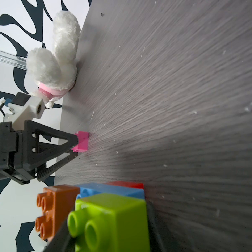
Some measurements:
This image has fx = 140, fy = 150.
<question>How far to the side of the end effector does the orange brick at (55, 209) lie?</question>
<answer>4.1 centimeters left</answer>
